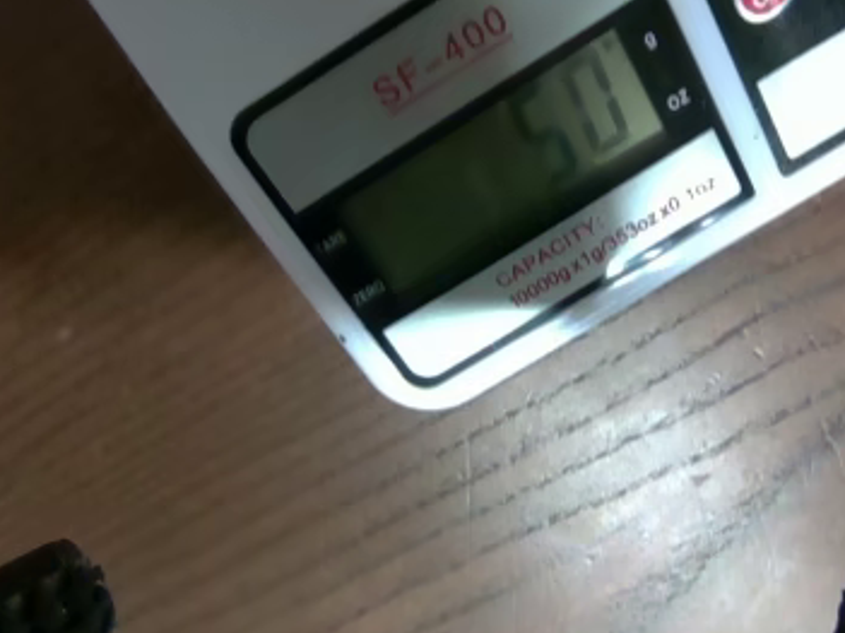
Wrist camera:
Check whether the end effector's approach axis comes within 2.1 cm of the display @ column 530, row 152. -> nope
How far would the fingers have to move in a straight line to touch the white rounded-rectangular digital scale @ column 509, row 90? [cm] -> 7.5 cm
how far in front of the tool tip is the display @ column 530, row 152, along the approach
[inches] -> 2.2 in
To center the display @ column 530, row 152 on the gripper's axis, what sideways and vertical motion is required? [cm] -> right 0.9 cm and up 4.1 cm
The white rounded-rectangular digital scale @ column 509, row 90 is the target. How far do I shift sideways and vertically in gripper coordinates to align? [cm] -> right 0.6 cm and up 5.1 cm
